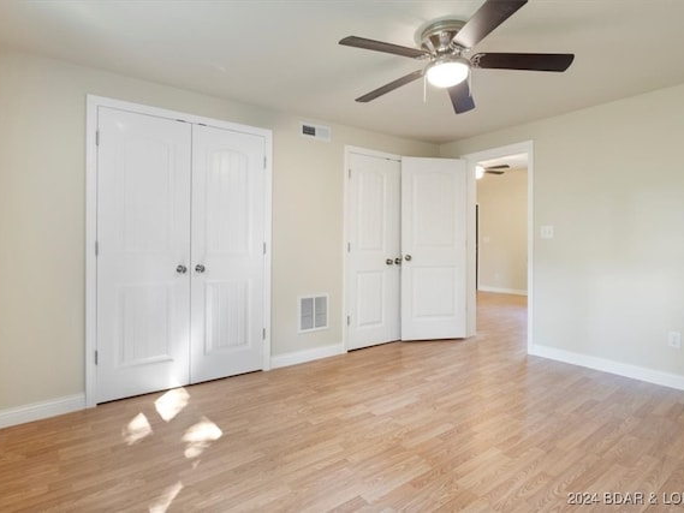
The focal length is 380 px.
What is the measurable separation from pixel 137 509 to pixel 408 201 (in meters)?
3.67

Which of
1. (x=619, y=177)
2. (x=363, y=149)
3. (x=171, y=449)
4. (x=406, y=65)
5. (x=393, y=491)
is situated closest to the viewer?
(x=393, y=491)

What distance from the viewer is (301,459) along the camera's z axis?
2.07 metres

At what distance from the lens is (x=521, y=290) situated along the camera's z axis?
8119 millimetres

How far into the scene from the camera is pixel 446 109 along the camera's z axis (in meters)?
3.53

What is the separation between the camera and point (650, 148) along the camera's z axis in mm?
3112

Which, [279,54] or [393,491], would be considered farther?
[279,54]

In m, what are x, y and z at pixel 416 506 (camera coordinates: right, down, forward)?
(0.34, 1.12, 1.68)

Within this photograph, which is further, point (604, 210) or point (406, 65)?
point (604, 210)

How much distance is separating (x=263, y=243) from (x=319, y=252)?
0.62 metres

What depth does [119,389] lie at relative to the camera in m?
2.88

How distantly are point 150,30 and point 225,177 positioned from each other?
1.24m

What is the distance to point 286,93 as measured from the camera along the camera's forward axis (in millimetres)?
3158

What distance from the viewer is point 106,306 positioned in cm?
282

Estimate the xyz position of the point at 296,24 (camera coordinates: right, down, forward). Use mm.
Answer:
(-258, -1324, 2158)

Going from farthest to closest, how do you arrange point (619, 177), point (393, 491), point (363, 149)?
point (363, 149) → point (619, 177) → point (393, 491)

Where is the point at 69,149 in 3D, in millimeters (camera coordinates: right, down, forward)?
(-1892, -744, 2684)

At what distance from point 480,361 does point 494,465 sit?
1838 mm

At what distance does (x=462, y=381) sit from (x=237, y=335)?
2008 mm

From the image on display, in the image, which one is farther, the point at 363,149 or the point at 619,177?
the point at 363,149

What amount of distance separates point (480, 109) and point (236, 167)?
2330 millimetres

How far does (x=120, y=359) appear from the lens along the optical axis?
2.88 m

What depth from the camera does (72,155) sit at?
2.70m
